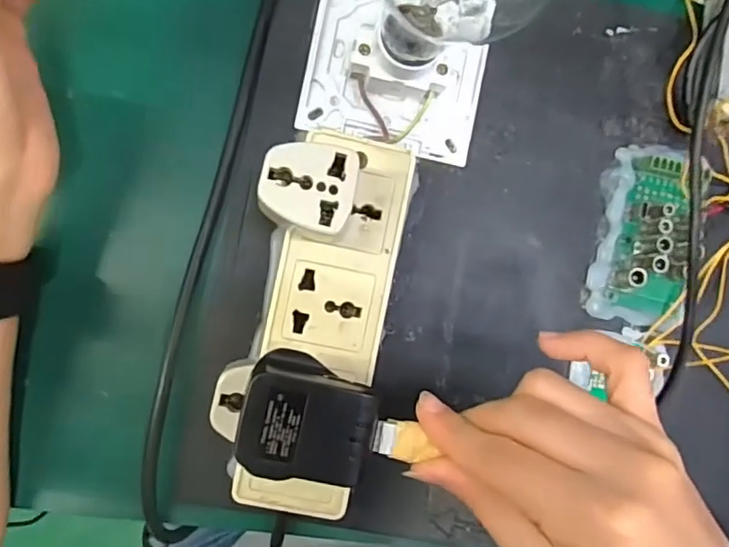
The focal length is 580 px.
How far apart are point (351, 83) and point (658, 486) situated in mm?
216

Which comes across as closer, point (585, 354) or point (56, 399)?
point (585, 354)

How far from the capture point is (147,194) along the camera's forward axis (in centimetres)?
29.9

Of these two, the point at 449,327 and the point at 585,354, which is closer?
the point at 585,354

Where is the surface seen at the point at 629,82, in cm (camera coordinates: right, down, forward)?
(14.0, -10.1, 31.6)

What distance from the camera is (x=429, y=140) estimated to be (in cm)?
29.5

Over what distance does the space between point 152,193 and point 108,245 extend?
36 millimetres

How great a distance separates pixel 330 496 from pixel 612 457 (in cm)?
12.7

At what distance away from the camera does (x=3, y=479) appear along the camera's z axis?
25.0 centimetres

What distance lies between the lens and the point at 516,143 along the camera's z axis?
30.6cm

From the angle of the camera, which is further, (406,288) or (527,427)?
(406,288)

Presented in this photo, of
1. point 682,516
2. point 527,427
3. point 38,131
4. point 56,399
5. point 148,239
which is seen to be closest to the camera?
point 682,516

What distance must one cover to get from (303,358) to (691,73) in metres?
0.236

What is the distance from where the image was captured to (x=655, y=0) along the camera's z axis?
31.9 cm

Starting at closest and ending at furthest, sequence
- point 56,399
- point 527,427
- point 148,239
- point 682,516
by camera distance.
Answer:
point 682,516 < point 527,427 < point 56,399 < point 148,239

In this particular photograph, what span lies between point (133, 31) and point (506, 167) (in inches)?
7.93

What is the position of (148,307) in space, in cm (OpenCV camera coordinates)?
(-11.7, 1.8, 30.6)

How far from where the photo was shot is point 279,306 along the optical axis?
25.6 centimetres

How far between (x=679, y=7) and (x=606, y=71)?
54mm

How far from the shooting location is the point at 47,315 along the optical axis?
0.888ft

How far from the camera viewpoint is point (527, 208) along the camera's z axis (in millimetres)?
304

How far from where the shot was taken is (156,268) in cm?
30.8

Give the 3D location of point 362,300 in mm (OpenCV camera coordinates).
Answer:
(-1, 12, 261)
